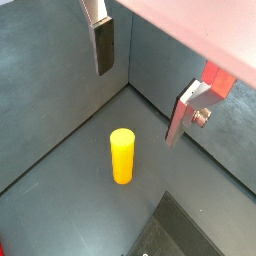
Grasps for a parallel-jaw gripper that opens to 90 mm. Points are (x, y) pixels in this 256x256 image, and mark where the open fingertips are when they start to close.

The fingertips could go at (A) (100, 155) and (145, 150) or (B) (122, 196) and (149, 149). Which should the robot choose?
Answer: A

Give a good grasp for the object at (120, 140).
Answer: [[98, 145], [148, 160]]

